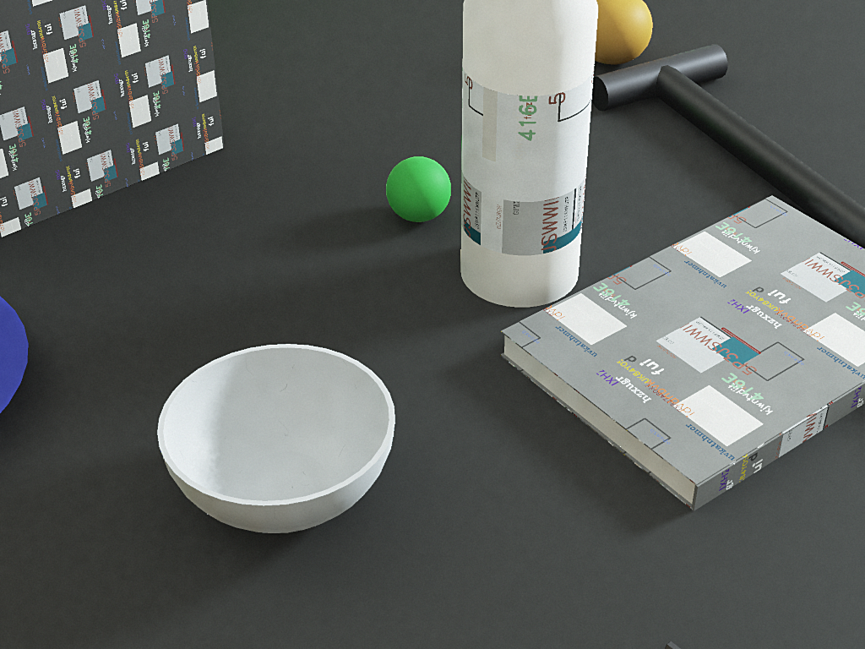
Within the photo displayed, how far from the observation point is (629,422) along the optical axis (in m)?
0.761

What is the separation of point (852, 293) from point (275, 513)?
391 millimetres

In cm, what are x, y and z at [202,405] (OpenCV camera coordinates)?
(-12.5, 4.4, 75.6)

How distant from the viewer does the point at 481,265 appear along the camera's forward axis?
34.05 inches

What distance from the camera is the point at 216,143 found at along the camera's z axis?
3.327 ft

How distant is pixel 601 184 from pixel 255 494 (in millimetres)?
372

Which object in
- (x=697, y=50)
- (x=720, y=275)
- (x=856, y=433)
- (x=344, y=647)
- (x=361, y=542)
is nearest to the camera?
(x=344, y=647)

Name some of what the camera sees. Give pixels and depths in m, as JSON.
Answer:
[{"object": "hammer", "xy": [730, 131], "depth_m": 0.995}, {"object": "book", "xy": [710, 348], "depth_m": 0.810}]

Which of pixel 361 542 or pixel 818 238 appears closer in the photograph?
pixel 361 542

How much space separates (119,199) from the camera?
0.969 meters

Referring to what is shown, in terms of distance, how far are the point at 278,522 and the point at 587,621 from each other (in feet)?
0.521

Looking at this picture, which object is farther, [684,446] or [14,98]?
[14,98]

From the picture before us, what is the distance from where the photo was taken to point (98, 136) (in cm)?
94.4

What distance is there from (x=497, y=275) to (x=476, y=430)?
0.389 feet

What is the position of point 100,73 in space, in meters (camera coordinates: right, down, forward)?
(-0.220, -0.166, 0.921)

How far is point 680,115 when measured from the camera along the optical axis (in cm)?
105.4

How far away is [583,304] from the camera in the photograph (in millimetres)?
843

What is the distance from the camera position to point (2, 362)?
0.808 meters
